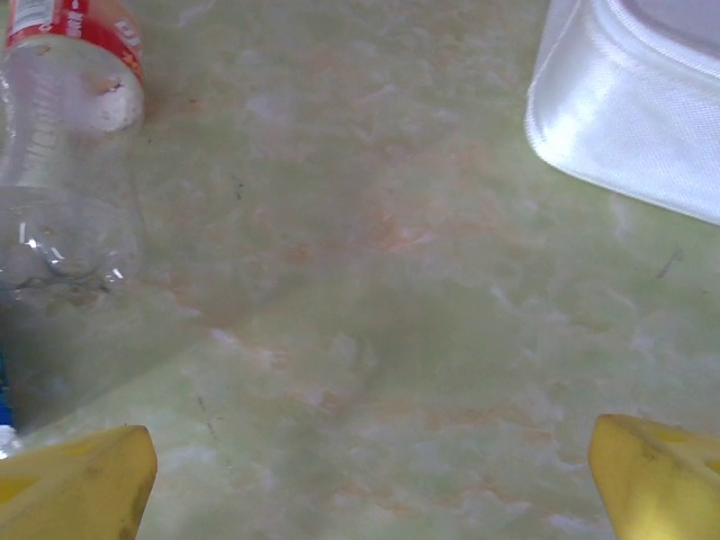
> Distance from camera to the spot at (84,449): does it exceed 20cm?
no
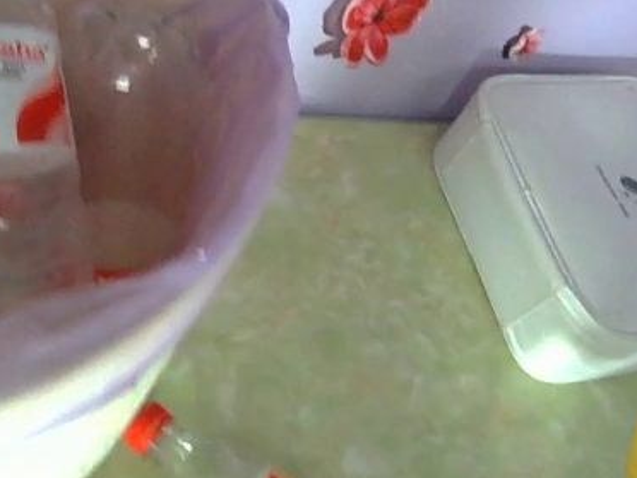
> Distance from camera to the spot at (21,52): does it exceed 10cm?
yes
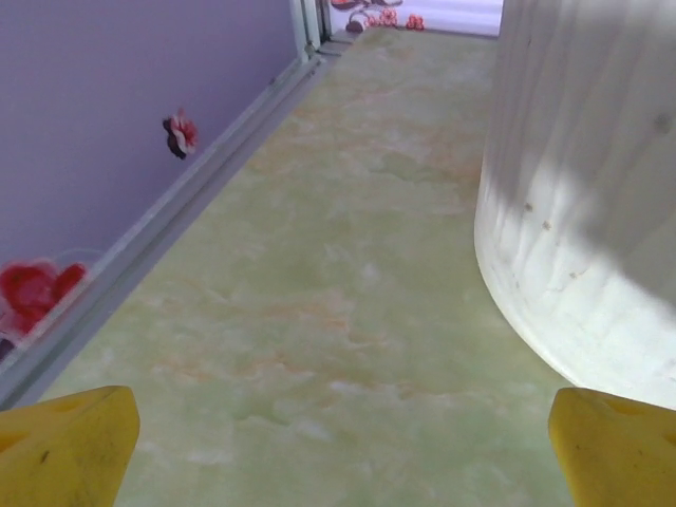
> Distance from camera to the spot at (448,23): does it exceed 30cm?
yes
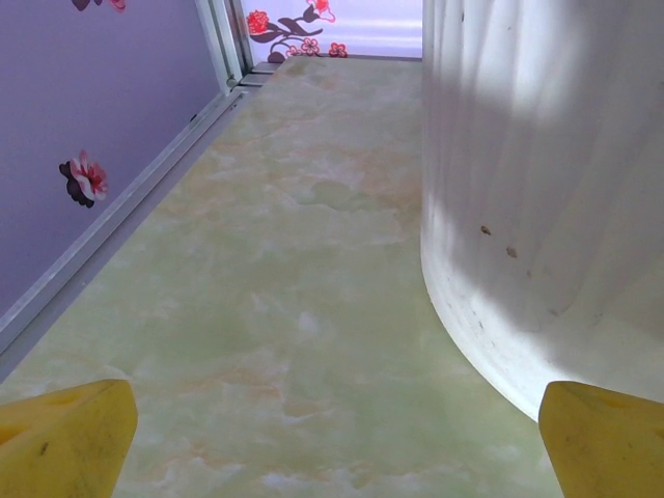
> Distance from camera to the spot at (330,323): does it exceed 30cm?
no
